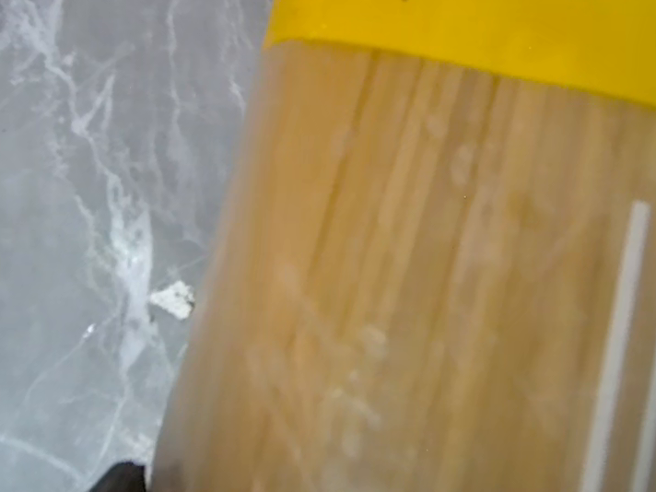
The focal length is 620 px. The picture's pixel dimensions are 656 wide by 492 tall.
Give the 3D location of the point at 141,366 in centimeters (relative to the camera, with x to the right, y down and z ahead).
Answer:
(-3.2, 1.8, 11.8)

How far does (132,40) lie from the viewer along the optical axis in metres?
0.120

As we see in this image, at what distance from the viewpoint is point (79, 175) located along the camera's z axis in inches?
4.78

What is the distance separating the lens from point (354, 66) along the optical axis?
2.87 inches

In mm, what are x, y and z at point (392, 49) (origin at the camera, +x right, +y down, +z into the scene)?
(8, -22, 71)

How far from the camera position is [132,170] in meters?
0.119

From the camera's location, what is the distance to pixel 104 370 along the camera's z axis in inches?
4.70

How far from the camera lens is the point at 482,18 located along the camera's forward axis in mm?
69

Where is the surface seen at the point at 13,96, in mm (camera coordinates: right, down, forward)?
(-60, -28, 125)

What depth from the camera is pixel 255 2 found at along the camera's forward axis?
0.377 ft

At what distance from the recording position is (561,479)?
2.59 inches

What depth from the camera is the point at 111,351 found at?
0.119 metres
